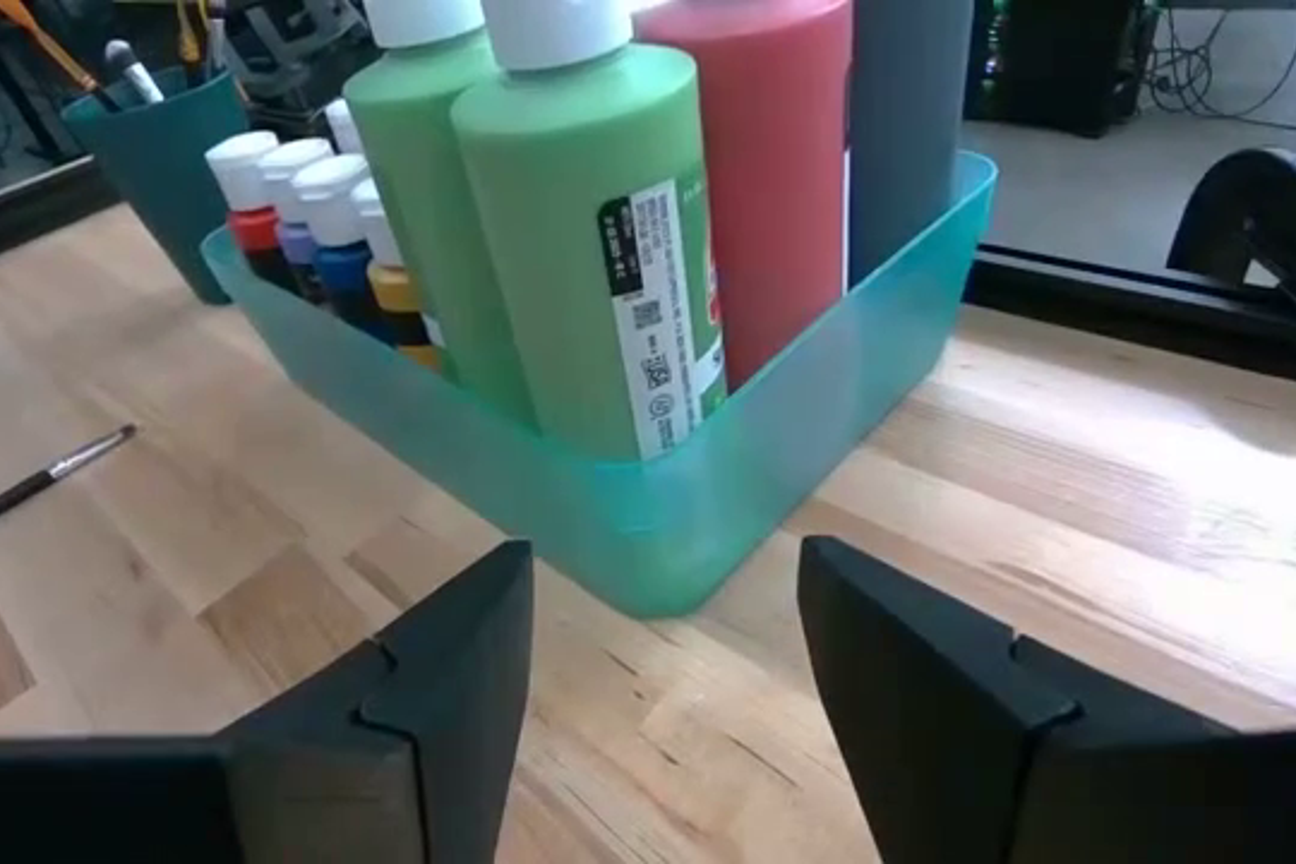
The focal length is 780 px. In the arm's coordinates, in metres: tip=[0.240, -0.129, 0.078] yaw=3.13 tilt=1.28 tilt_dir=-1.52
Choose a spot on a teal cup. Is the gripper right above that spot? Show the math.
Teal cup: at (150, 142)
Where the gripper would land: (749, 860)
Gap right in the picture ≈ -0.226 m
Gap up in the picture ≈ 0.292 m
Picture right, in the arm's axes = (cos(yaw), sin(yaw)) = (cos(3.13), sin(3.13)) = (-1.000, 0.012)
Picture up, in the arm's axes = (-sin(yaw), cos(yaw)) = (-0.012, -1.000)
Move = gap right × picture right + gap up × picture up = -0.226 × (-1.000, 0.012) + 0.292 × (-0.012, -1.000) = (0.222, -0.295) m
Goal = tip + move = (0.240, -0.129) + (0.222, -0.295) = (0.462, -0.424) m
Distance to move = √(0.222² + (-0.295)²) = 0.369 m
Lined up (within 0.02 m)? 0.369 ≥ 0.02, so no
